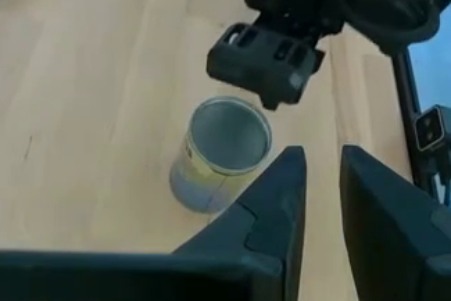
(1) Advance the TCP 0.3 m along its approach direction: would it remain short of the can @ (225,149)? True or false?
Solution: False
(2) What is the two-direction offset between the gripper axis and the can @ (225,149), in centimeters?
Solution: Left: 5.2 cm, down: 11.1 cm
